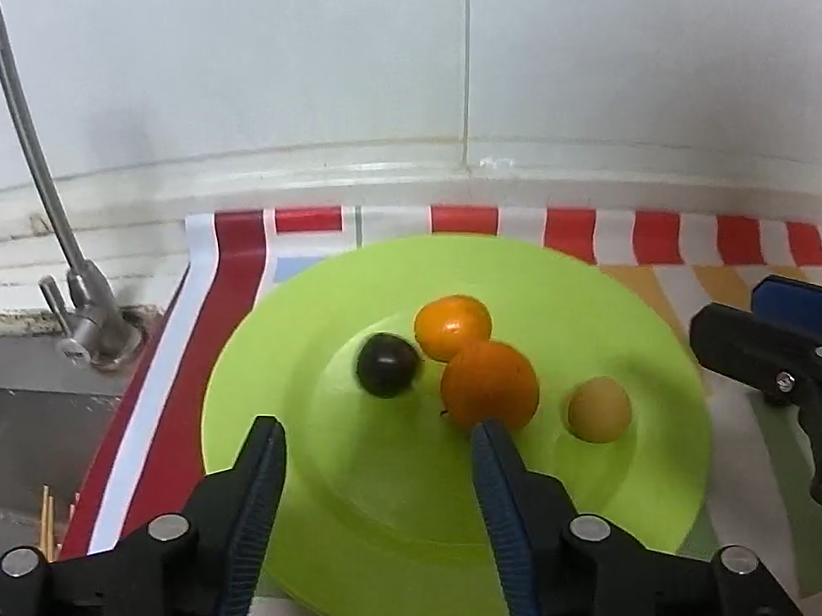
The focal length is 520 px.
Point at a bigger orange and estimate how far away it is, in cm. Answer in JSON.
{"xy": [490, 386], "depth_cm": 19.1}
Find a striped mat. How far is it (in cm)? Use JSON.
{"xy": [808, 248], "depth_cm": 30.0}
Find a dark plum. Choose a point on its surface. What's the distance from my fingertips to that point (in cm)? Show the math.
Where the fingertips would meet: at (377, 433), depth ~ 13.1 cm
Dark plum: at (388, 365), depth ~ 21.4 cm
Forward = object depth - fingertip depth = 21.4 - 13.1 = 8.3 cm
Right of the fingertips ~ 0.4 cm
Down from the fingertips ~ -0.7 cm
Total distance = sqrt(forward**2 + right**2 + down**2) = sqrt(8.3**2 + 0.4**2 + (-0.7)**2) = 8.3 cm
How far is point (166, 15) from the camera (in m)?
0.249
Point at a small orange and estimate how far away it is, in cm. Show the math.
Location: (451, 326)
Opposite edges: (418, 343), (485, 306)
Apparent span = sqrt((485 - 418)**2 + (343 - 306)**2) = 77 px
True span ~ 3.5 cm
Distance from the camera = focal length * true span / apparent span = 520 * 3.5 / 77 = 23.6 cm
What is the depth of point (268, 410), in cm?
21.4
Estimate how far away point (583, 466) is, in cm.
19.3
